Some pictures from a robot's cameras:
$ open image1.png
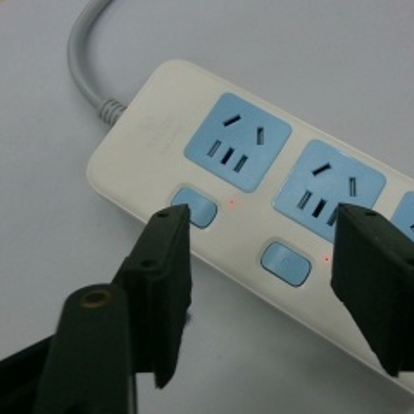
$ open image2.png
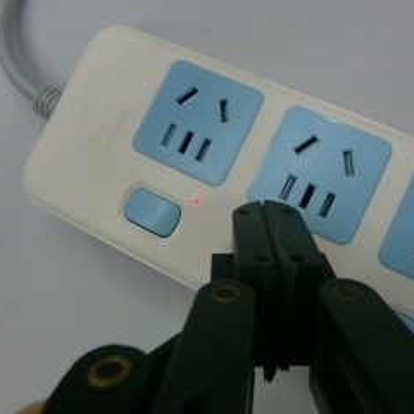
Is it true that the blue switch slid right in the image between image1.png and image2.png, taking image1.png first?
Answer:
no
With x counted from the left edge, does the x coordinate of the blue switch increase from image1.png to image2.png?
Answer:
no
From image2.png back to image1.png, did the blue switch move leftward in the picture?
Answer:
no
